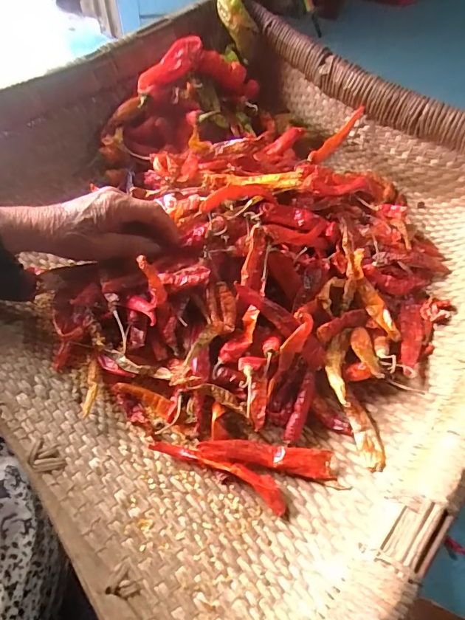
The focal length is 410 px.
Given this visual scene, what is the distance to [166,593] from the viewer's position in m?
0.29

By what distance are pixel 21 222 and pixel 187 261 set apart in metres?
0.15

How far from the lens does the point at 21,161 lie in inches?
19.42

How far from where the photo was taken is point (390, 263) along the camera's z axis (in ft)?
1.42

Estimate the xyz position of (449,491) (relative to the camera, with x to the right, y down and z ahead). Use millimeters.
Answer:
(147, 122, 278)

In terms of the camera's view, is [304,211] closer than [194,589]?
No

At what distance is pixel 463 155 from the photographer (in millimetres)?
480

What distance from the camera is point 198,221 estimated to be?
0.42 meters

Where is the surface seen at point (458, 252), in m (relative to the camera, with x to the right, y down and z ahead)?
(0.260, -0.067, 0.474)

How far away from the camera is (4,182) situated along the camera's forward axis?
487 mm

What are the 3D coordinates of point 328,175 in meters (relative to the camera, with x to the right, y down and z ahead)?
(0.116, -0.163, 0.498)

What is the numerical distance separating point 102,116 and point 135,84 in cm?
6.4

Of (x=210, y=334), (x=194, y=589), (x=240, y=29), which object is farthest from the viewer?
(x=240, y=29)

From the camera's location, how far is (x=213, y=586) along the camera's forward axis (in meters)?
0.30

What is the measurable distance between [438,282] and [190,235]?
275 mm

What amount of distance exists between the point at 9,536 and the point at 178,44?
56.4 centimetres

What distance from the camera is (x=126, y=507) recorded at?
0.32 metres

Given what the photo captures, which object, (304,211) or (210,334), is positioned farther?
(304,211)

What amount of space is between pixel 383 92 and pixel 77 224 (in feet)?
1.24

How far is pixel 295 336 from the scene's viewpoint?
352mm

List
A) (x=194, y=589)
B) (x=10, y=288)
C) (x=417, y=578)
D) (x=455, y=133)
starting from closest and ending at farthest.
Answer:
1. (x=417, y=578)
2. (x=194, y=589)
3. (x=10, y=288)
4. (x=455, y=133)

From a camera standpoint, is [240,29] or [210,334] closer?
[210,334]

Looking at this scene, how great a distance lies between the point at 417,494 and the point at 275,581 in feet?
0.39
